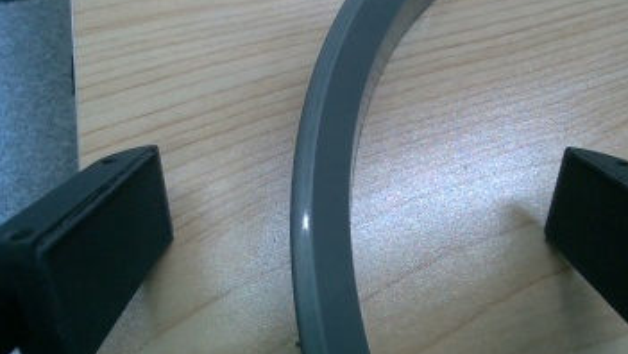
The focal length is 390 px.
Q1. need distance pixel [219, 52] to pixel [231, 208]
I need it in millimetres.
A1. about 49mm

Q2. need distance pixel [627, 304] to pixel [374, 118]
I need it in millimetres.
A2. about 69mm

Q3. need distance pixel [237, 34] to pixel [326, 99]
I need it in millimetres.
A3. about 55mm

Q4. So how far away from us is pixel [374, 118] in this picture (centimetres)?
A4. about 10.8cm

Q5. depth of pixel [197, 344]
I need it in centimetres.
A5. about 8.8cm

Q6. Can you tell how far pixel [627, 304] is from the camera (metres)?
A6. about 0.066m

